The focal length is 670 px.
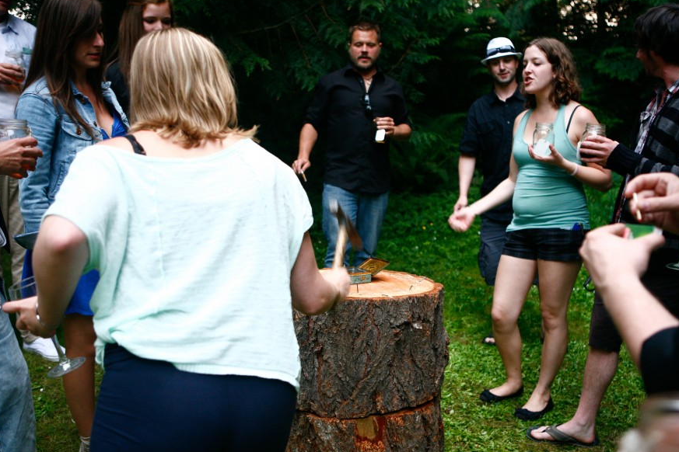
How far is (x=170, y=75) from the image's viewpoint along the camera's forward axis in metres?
1.88

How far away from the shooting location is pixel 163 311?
5.62 ft

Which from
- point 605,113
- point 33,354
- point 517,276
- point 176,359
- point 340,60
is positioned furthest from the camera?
point 605,113

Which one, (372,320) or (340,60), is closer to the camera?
(372,320)

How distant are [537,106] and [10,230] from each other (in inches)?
150

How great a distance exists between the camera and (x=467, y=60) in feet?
31.7

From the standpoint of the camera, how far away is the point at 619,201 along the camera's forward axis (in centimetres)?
354

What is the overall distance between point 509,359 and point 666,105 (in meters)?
1.96

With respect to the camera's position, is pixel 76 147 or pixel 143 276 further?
pixel 76 147

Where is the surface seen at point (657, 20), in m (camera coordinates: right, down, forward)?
(1.55, -1.00, 3.22)

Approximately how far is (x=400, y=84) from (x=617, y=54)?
3.13 meters

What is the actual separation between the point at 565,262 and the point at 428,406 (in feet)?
4.33

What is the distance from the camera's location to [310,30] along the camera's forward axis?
686 centimetres

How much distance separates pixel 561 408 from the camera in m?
4.32

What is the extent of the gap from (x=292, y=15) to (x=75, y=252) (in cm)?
561

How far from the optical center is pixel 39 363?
5.04 meters

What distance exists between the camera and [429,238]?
27.0 ft

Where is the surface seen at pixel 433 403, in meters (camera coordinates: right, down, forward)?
(0.47, 0.89, 3.32)

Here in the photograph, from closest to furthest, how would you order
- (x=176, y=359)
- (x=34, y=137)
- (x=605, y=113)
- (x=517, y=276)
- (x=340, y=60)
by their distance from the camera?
(x=176, y=359), (x=34, y=137), (x=517, y=276), (x=340, y=60), (x=605, y=113)

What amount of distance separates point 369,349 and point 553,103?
6.61ft

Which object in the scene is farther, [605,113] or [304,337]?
[605,113]

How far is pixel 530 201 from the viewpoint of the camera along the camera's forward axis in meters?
4.04

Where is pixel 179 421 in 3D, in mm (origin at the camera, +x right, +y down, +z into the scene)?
(-399, 488, 1673)
